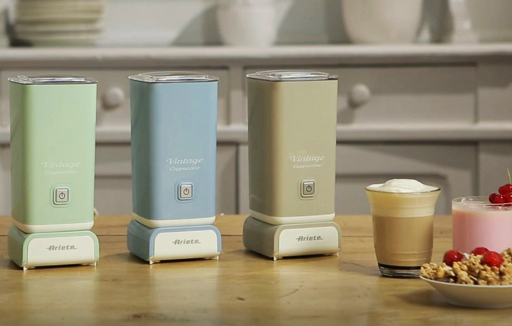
- physical length of the white bowl near [248, 25] (m): 0.1
- the frother transparent lid near [173, 77] z-depth (m): 1.5
- the glass of latte near [403, 224] depth (m): 1.5
- the frother white base near [291, 239] measured length (m): 0.1
- the white bowl near [248, 25] camera depth (m): 2.5
